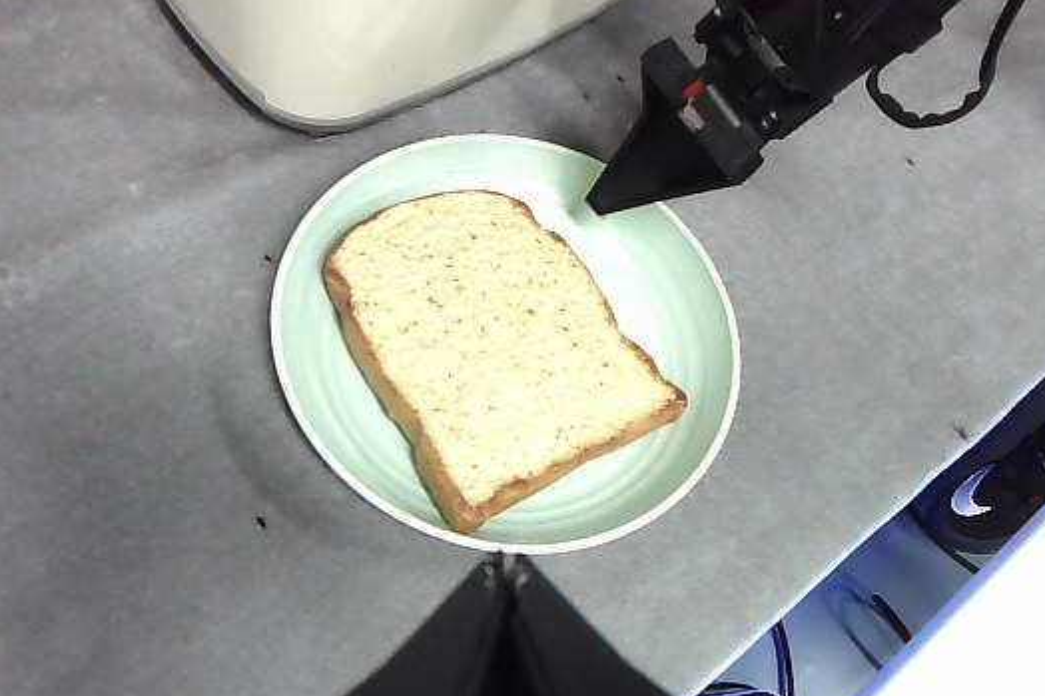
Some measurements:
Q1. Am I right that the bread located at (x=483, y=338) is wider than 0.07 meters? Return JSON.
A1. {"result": true}

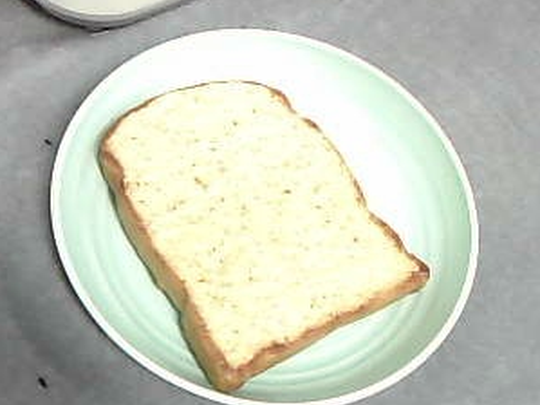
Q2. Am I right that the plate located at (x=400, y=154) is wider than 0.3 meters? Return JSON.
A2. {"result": false}

